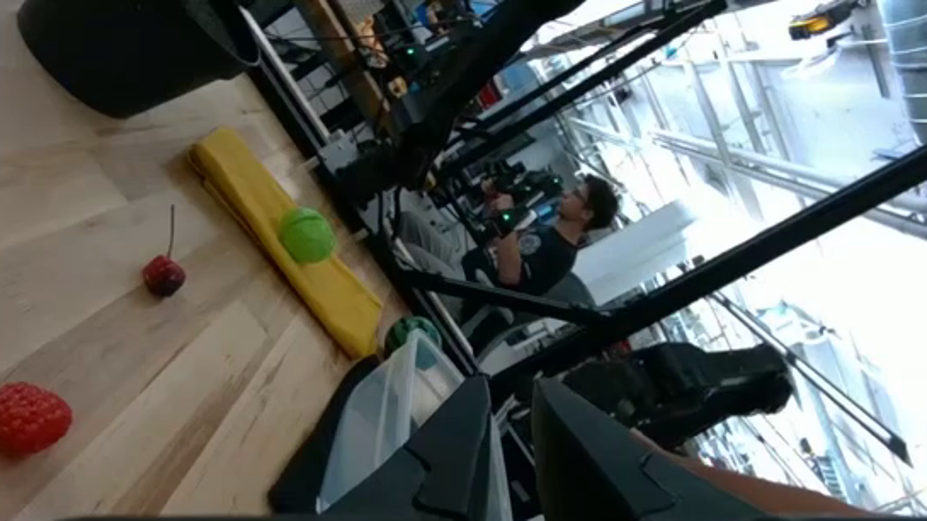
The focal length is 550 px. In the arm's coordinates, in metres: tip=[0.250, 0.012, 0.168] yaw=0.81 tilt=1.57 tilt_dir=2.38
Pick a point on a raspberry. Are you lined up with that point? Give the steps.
Raspberry: pixel (29, 411)
Spot straight below the gripper: below the picture
Error right in the picture ≈ -0.050 m
Error up in the picture ≈ 0.083 m
Picture right, in the arm's axes = (cos(yaw), sin(yaw)) = (cos(0.81), sin(0.81)) = (0.689, 0.724)
Picture up, in the arm's axes = (-sin(yaw), cos(yaw)) = (-0.724, 0.689)
Move = error right × picture right + error up × picture up = -0.050 × (0.689, 0.724) + 0.083 × (-0.724, 0.689) = (-0.095, 0.021) m
New position = tip + move = (0.250, 0.012) + (-0.095, 0.021) = (0.155, 0.033) m
Length of the move = √((-0.095)² + 0.021²) = 0.097 m
Lined up (within 0.02 m)? 0.097 ≥ 0.02, so no
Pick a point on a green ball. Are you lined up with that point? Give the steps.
Green ball: pixel (305, 235)
Spot straight below the gripper: below the picture
Error right in the picture ≈ -0.042 m
Error up in the picture ≈ 0.392 m
Picture right, in the arm's axes = (cos(yaw), sin(yaw)) = (cos(0.81), sin(0.81)) = (0.689, 0.724)
Picture up, in the arm's axes = (-sin(yaw), cos(yaw)) = (-0.724, 0.689)
Move = error right × picture right + error up × picture up = -0.042 × (0.689, 0.724) + 0.392 × (-0.724, 0.689) = (-0.313, 0.240) m
New position = tip + move = (0.250, 0.012) + (-0.313, 0.240) = (-0.063, 0.252) m
Length of the move = √((-0.313)² + 0.240²) = 0.394 m
Lined up (within 0.02 m)? 0.394 ≥ 0.02, so no
